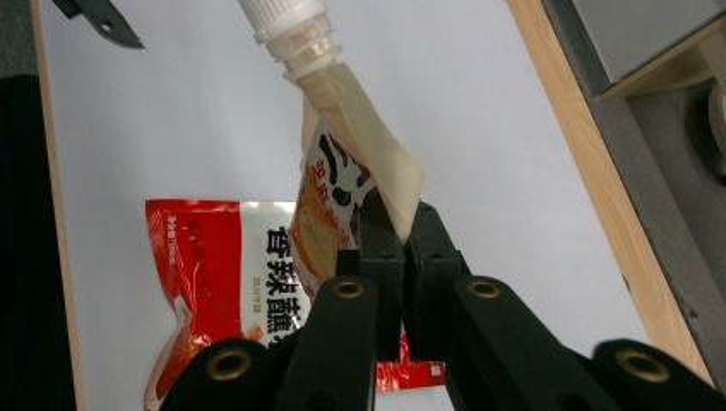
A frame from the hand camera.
| the pouch located at (343, 163) distance from lens | 11.5 cm |
| pixel (649, 125) distance from lens | 143.0 cm |
| pixel (295, 71) distance from lens | 9.4 cm |
| pixel (550, 177) distance from lens | 41.1 cm |
| pixel (274, 281) distance from lens | 29.1 cm |
| pixel (531, 302) distance from lens | 35.9 cm |
| camera range to pixel (122, 154) | 29.2 cm |
| depth at pixel (672, 19) | 113.1 cm |
